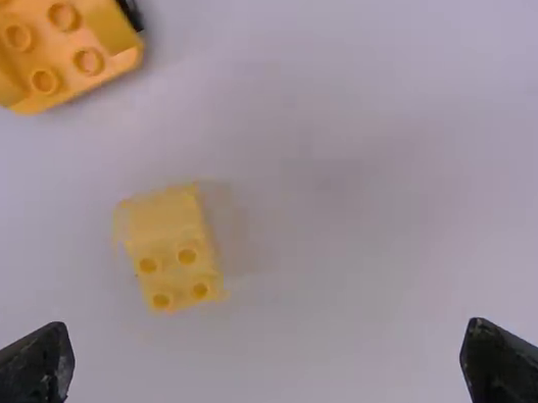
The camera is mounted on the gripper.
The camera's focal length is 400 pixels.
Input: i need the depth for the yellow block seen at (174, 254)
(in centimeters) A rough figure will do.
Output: 16 centimeters
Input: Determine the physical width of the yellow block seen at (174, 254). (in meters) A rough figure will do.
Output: 0.03 meters
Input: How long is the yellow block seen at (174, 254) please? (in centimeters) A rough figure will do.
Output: 5 centimeters
